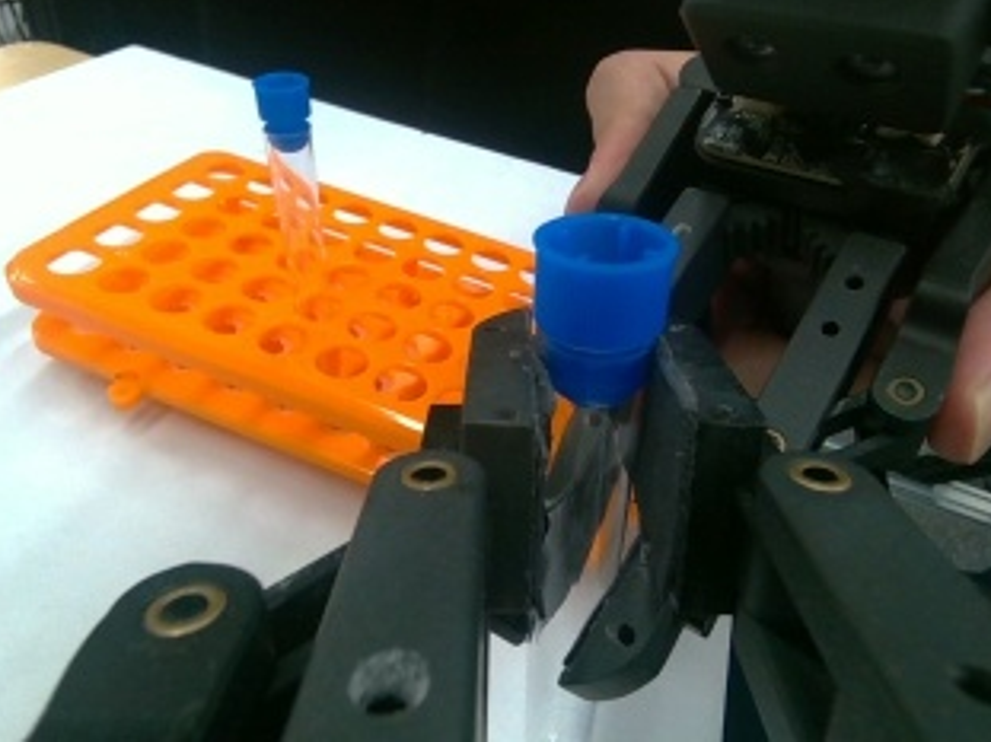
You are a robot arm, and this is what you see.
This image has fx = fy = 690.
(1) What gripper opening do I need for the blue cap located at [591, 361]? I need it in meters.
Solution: 0.017 m
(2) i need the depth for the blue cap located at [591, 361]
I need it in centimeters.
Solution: 9.3 cm
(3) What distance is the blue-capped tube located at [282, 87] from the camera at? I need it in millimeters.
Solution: 203 mm
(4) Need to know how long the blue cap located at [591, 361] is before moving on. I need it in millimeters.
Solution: 27 mm
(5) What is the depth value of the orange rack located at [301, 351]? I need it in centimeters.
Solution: 23.9 cm
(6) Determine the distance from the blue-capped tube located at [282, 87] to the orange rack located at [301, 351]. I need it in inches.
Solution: 3.4 in
